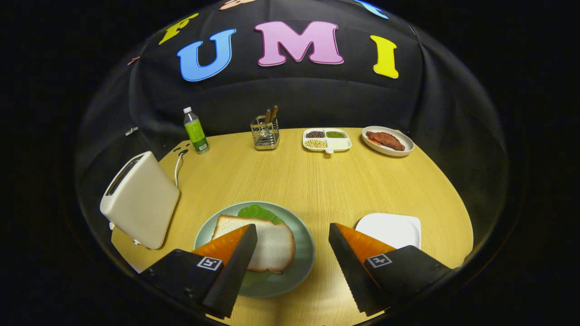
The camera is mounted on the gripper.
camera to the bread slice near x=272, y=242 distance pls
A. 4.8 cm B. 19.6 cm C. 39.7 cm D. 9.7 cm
B
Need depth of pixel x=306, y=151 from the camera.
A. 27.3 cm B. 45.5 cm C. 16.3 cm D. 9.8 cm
B
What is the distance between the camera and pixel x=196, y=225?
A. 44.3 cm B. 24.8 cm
B
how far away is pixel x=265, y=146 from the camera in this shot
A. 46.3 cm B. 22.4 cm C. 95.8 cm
A
